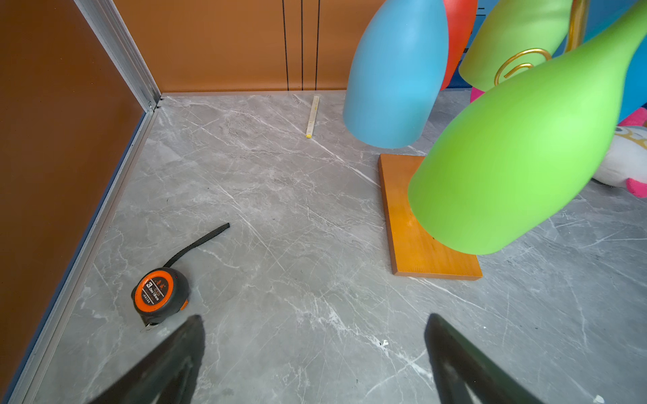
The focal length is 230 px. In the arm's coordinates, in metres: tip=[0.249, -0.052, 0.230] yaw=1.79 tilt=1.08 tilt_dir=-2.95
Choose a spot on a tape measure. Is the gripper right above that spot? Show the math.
Tape measure: pixel (160, 293)
Spot straight below the gripper: (305, 355)
Gap right in the picture ≈ -0.175 m
Gap up in the picture ≈ 0.060 m
Picture right, in the arm's axes = (cos(yaw), sin(yaw)) = (cos(1.79), sin(1.79)) = (-0.217, 0.976)
Picture up, in the arm's axes = (-sin(yaw), cos(yaw)) = (-0.976, -0.217)
Move = gap right × picture right + gap up × picture up = -0.175 × (-0.217, 0.976) + 0.060 × (-0.976, -0.217) = (-0.021, -0.184) m
Goal = tip + move = (0.249, -0.052) + (-0.021, -0.184) = (0.228, -0.236) m
Length of the move = √((-0.021)² + (-0.184)²) = 0.185 m
Lined up (within 0.02 m)? 0.185 ≥ 0.02, so no
